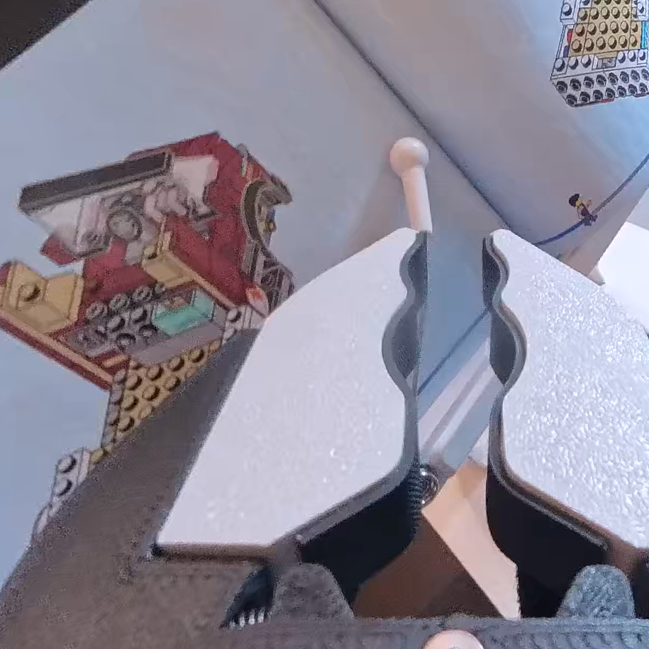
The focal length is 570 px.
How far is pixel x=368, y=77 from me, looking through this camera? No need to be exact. approximately 15 centimetres
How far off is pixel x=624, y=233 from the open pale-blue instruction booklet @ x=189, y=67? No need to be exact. approximately 31 centimetres
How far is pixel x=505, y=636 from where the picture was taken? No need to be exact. approximately 5 centimetres
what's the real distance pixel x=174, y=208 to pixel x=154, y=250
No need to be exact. approximately 1 centimetre
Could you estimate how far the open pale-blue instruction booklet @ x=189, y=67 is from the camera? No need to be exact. approximately 14 centimetres
